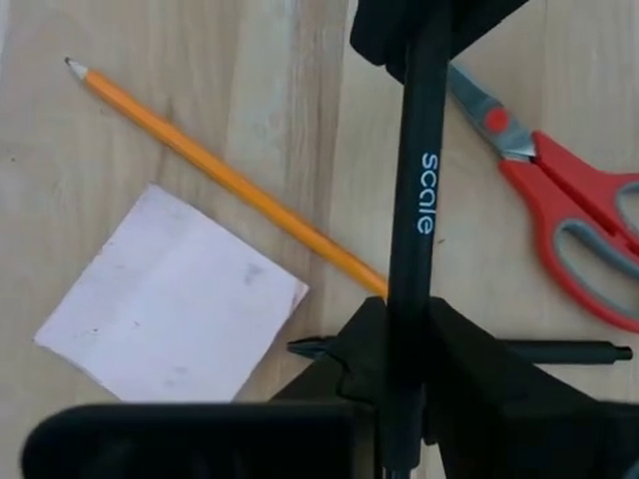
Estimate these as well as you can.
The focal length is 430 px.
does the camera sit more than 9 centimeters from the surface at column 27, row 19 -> Yes
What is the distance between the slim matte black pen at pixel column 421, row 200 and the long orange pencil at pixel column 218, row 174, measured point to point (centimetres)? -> 10.8
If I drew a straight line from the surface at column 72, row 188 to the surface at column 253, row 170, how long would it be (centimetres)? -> 7.3
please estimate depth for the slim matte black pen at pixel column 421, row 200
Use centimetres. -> 9.3
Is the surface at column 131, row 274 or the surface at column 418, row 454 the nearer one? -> surface at column 418, row 454
